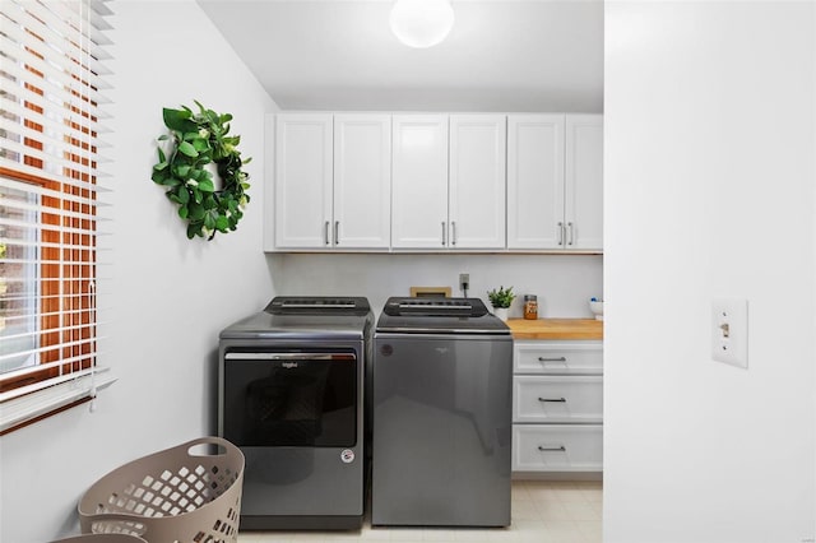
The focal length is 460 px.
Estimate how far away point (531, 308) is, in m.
3.090
